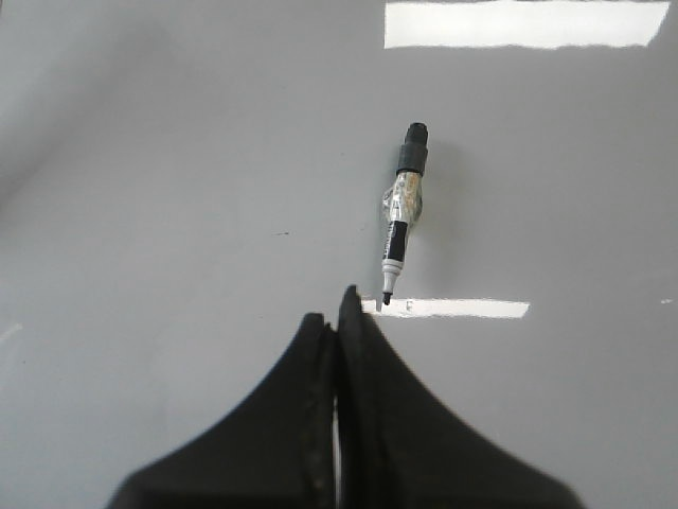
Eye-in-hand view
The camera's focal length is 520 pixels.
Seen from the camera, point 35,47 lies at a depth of 41.4 cm.
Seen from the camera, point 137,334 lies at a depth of 36.5 cm.
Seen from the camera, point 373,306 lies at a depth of 37.6 cm.
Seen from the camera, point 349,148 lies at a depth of 40.3 cm.
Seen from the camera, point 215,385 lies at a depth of 36.0 cm.
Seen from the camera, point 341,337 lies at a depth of 11.8 cm.
